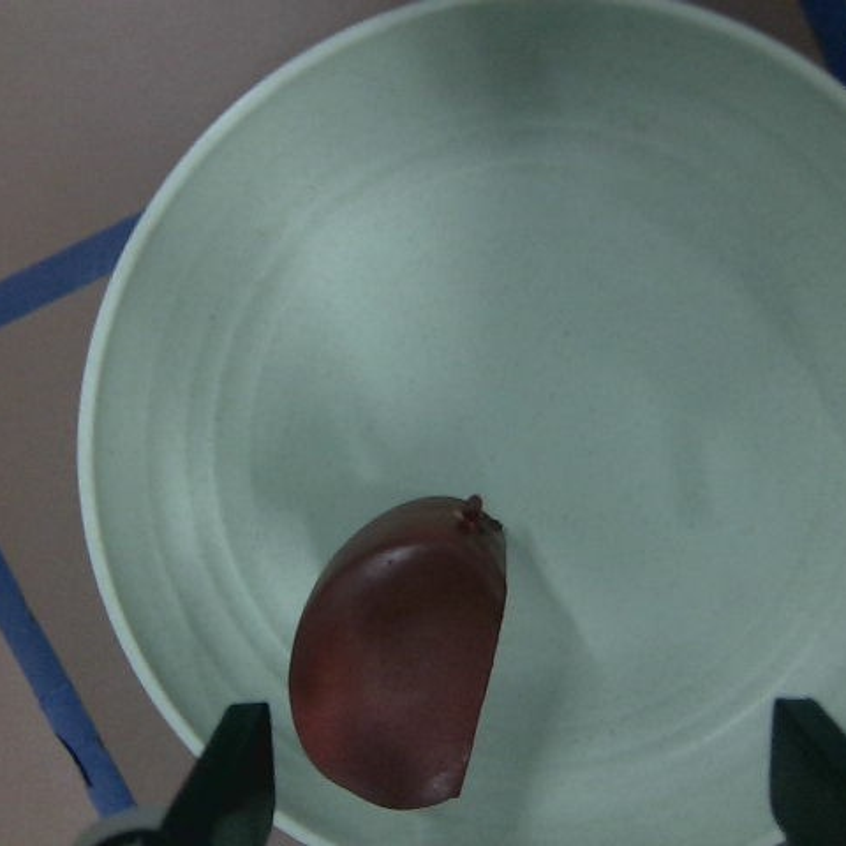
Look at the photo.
Right or left — which way should the gripper go to line up with the pale green plate @ <591, 318>?
(a) right
(b) left
Answer:
a
If the gripper has to get closer to the pale green plate @ <591, 318>, which way should it move vertically in the image, down or up?
(a) down
(b) up
Answer:
b
right or left: where does the pale green plate @ <591, 318> have to go to get to the dark reddish-brown bun?
(a) right
(b) left
Answer:
b
In the wrist camera image, which vertical direction is the dark reddish-brown bun from the pale green plate @ <591, 318>? Choose down or up.
(a) down
(b) up
Answer:
a
